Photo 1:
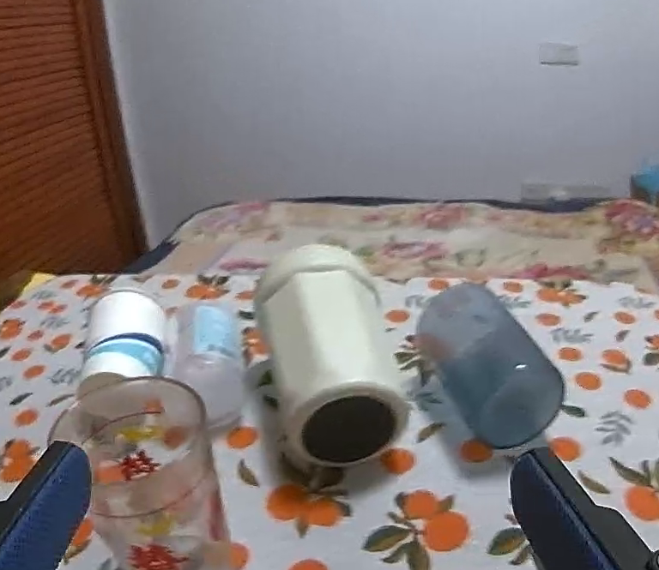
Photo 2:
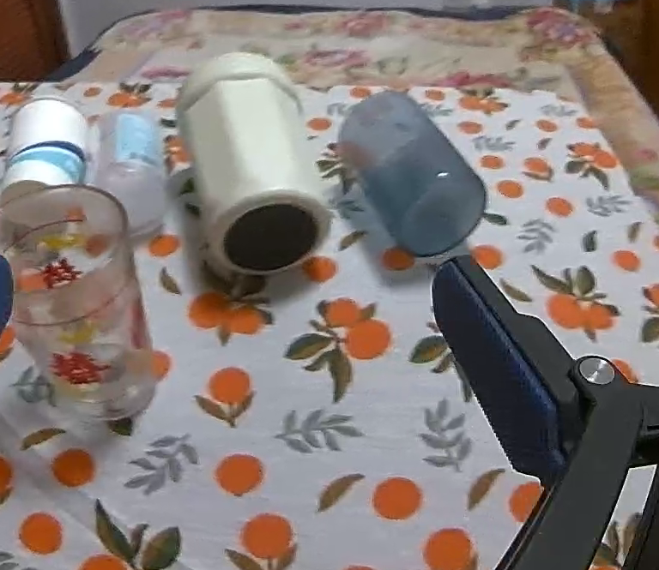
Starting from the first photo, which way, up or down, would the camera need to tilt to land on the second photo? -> Down.
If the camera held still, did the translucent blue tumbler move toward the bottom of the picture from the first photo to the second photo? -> No.
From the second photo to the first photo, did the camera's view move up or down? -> Up.
